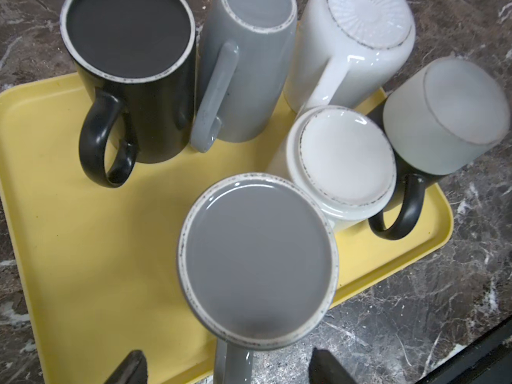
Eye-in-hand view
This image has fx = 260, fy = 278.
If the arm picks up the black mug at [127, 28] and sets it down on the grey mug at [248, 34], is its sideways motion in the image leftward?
no
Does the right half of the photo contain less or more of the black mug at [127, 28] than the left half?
less
